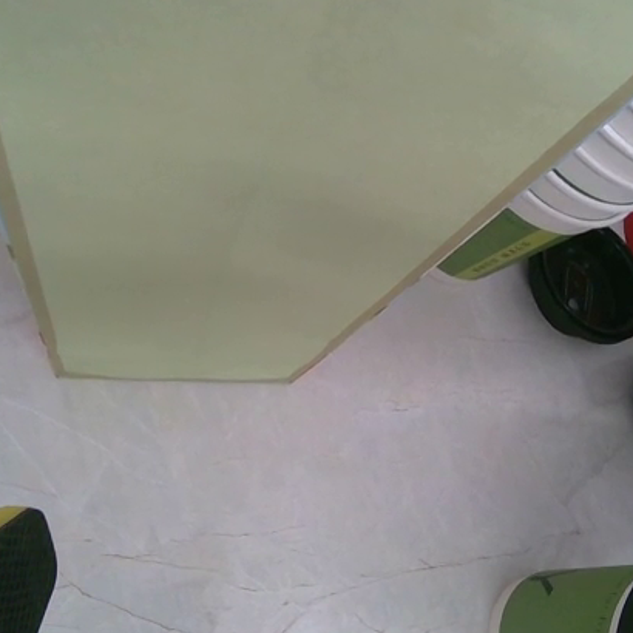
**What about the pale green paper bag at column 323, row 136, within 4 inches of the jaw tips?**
Yes

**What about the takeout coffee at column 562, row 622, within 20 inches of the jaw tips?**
Yes

